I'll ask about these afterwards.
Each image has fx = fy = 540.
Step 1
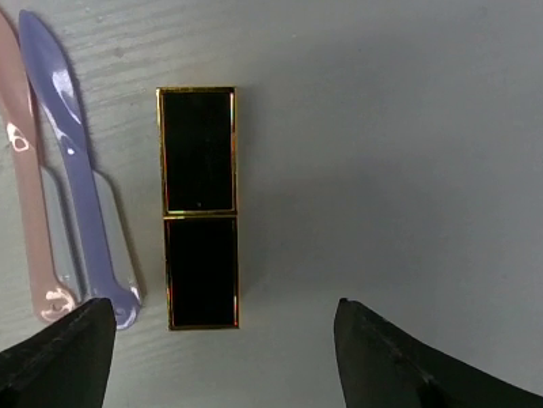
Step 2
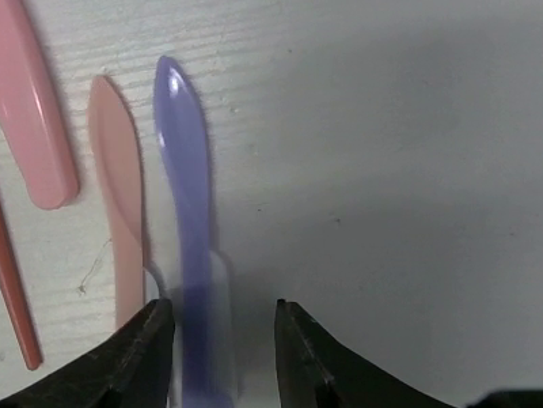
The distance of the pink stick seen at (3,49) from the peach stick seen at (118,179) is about 4.4 centimeters.
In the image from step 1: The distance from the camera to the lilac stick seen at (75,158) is 16.8 centimeters.
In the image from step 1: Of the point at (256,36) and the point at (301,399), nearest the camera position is the point at (256,36).
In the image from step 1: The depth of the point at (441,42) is 17.5 centimeters.
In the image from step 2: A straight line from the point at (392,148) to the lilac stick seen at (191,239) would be 5.8 centimeters long.
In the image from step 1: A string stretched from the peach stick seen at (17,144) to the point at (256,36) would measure 8.3 centimeters.
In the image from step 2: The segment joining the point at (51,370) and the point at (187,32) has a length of 10.6 centimeters.
